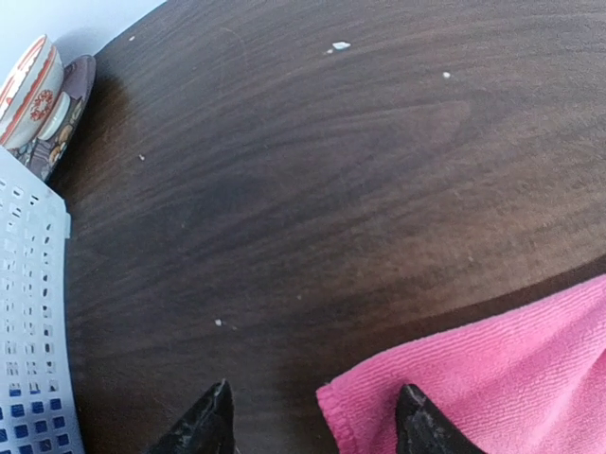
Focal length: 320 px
In camera coordinates, the point at (390, 357) has a depth of 4 in.
Going straight from the point at (390, 357) to the point at (336, 246) covers 2 in.
Looking through the camera, the point at (526, 348) is about 3 in away.
Of the two, the point at (241, 335) and the point at (417, 396), the farther is the point at (241, 335).
Between the point at (144, 43) and the point at (336, 246), the nearer to the camera turns out to be the point at (336, 246).
The scene depth at the point at (263, 217) is 5 in.
